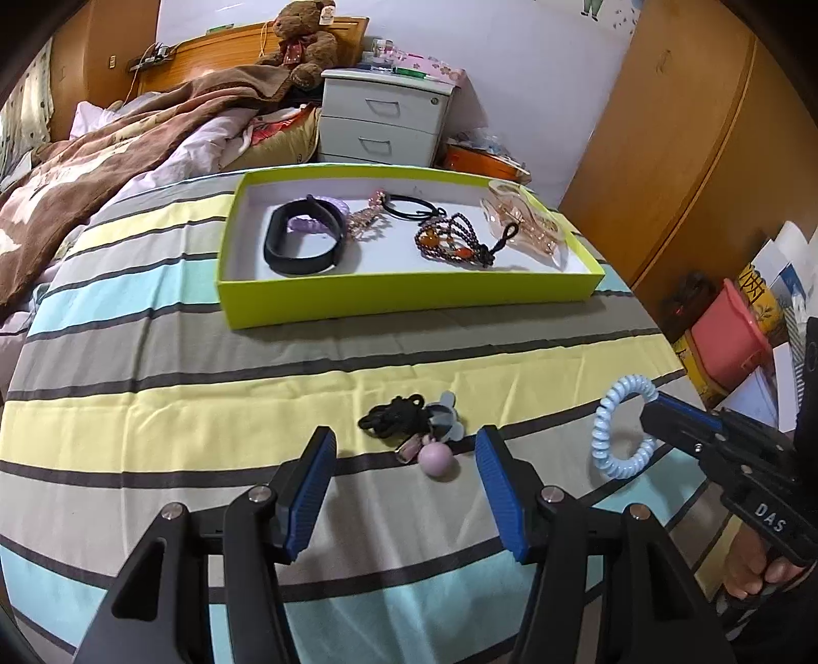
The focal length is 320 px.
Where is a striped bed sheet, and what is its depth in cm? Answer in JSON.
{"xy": [137, 404], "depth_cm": 11.7}
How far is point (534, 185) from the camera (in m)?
1.253
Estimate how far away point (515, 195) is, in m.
0.262
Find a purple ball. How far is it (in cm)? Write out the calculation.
Pixel: (435, 457)
Edges: (425, 473), (445, 444)
Apparent size = sqrt((445 - 425)^2 + (473 - 444)^2) = 35 px
True size ≈ 1.5 cm
Depth = focal length * true size / apparent size = 320 * 1.5 / 35 = 13.7 cm
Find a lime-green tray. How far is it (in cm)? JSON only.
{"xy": [254, 298], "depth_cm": 14.3}
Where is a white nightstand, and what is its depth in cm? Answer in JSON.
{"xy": [376, 116], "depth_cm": 77.2}
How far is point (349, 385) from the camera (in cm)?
15.3
